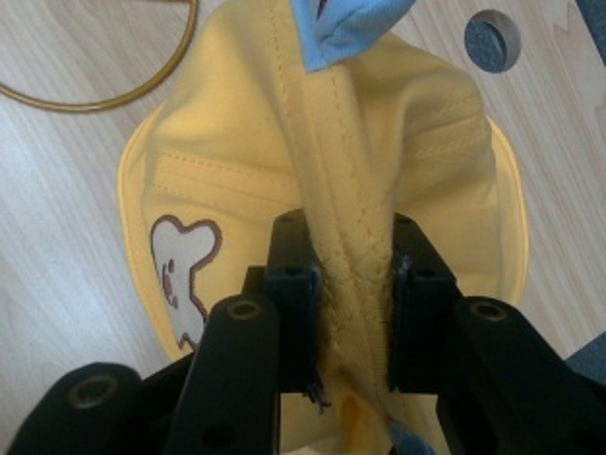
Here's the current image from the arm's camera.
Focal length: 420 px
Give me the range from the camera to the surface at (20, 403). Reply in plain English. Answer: The surface at (20, 403) sits about 26.5 centimetres away.
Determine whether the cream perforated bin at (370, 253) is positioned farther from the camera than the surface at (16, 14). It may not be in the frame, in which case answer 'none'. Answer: none
